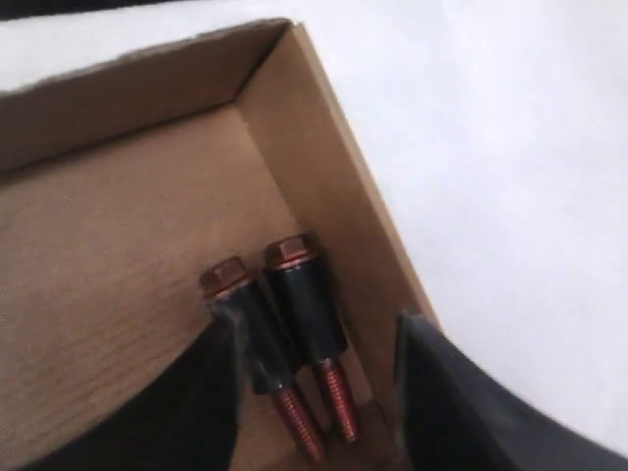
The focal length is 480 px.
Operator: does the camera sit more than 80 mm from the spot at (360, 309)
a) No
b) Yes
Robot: b
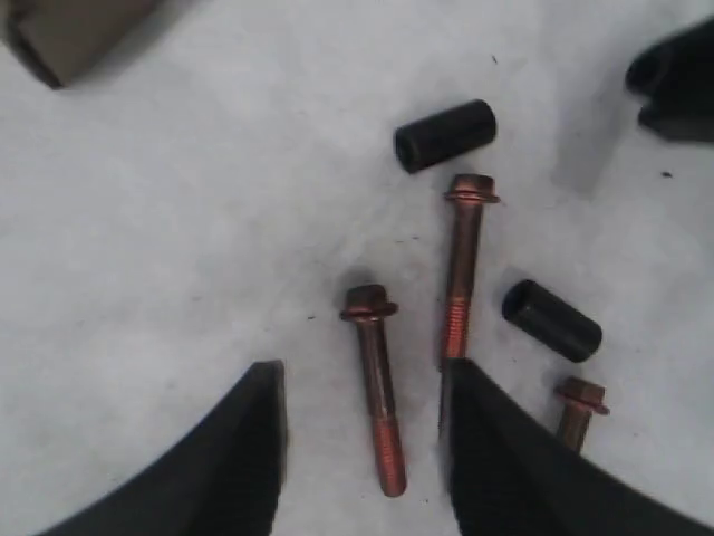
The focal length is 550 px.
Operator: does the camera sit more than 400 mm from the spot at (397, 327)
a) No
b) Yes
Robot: a
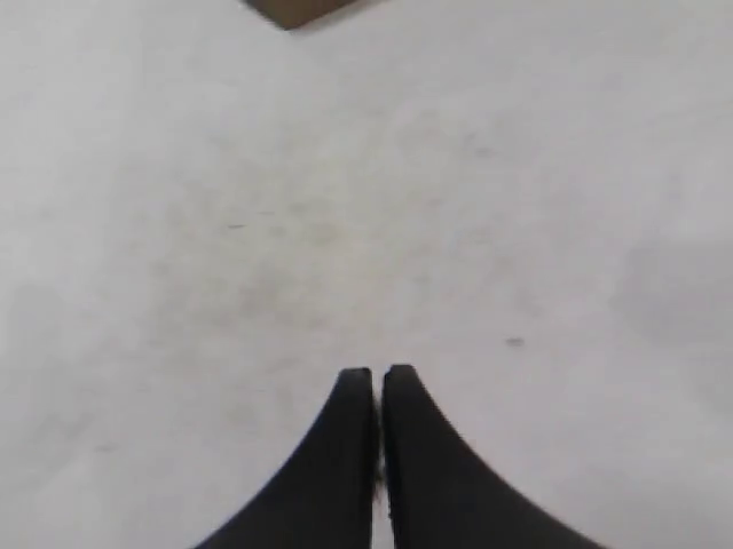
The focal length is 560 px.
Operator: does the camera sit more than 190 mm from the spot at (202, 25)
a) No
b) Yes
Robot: b
